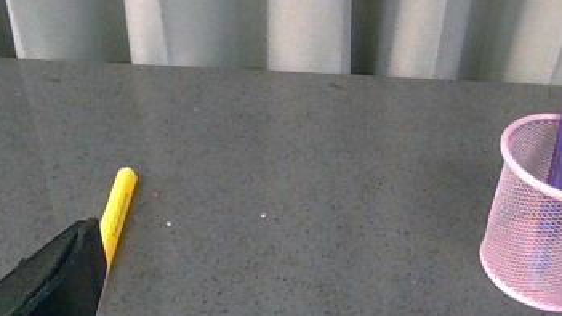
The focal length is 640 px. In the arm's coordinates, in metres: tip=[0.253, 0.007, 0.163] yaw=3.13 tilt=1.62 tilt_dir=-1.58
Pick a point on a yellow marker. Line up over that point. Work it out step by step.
Yellow marker: at (112, 220)
Where the gripper would land: below the image
Error right in the image ≈ -0.132 m
Error up in the image ≈ 0.282 m
Image right, in the arm's axes = (cos(yaw), sin(yaw)) = (cos(3.13), sin(3.13)) = (-1.000, 0.012)
Image up, in the arm's axes = (-sin(yaw), cos(yaw)) = (-0.012, -1.000)
Move = error right × image right + error up × image up = -0.132 × (-1.000, 0.012) + 0.282 × (-0.012, -1.000) = (0.129, -0.284) m
Target = tip + move = (0.253, 0.007) + (0.129, -0.284) = (0.382, -0.277) m
Length of the move = √(0.129² + (-0.284)²) = 0.312 m
Lined up before moving (within 0.02 m)? 0.312 ≥ 0.02, so no
